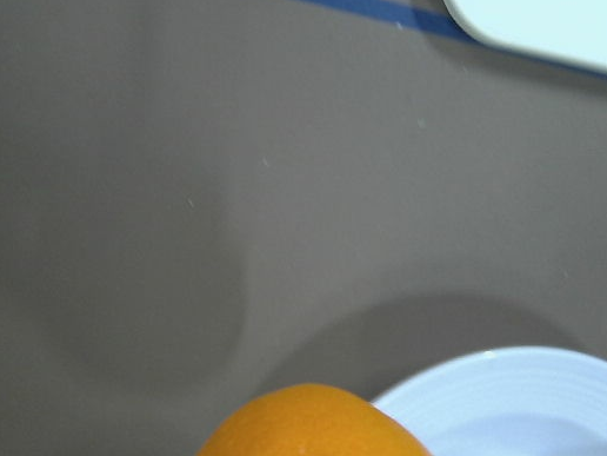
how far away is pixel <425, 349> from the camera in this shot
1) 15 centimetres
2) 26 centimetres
2)

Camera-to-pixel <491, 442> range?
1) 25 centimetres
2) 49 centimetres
1)

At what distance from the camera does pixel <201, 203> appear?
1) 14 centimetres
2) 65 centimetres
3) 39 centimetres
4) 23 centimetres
4)

